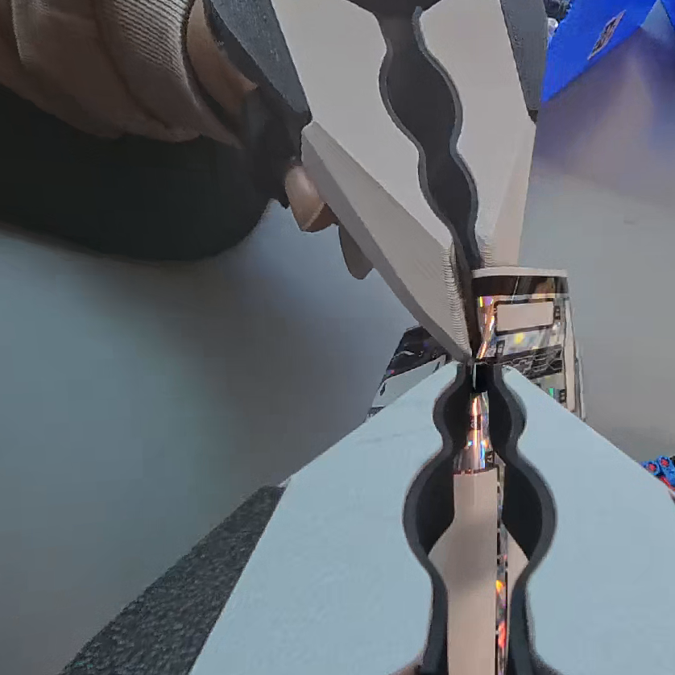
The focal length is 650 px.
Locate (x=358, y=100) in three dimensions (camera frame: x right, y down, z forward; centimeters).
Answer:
(0.8, -5.5, 16.6)

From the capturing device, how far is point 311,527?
89 mm

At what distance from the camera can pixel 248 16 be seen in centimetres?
17.4

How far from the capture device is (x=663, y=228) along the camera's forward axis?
40.6 cm

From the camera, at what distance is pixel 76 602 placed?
0.734 feet

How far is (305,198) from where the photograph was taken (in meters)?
0.191

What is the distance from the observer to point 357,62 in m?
0.171

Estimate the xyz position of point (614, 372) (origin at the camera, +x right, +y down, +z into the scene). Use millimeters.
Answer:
(148, 18, 320)

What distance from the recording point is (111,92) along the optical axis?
0.293 meters

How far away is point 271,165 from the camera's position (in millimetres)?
204

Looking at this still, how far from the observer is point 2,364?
279mm
